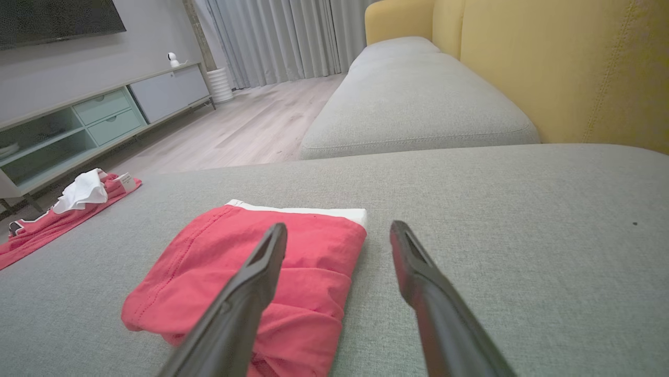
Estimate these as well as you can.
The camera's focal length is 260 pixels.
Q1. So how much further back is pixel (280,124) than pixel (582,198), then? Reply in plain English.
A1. Pixel (280,124) sits deeper in the scene than pixel (582,198), by 68.5 inches.

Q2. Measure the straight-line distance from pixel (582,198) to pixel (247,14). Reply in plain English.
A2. In the real scene, pixel (582,198) and pixel (247,14) are separated by 164.1 inches, point to point.

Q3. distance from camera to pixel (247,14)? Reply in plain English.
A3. Along the camera's viewing axis, pixel (247,14) is 129.0 inches out.

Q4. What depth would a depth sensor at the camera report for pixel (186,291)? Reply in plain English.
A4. The camera sees pixel (186,291) at a depth of 7.5 inches.

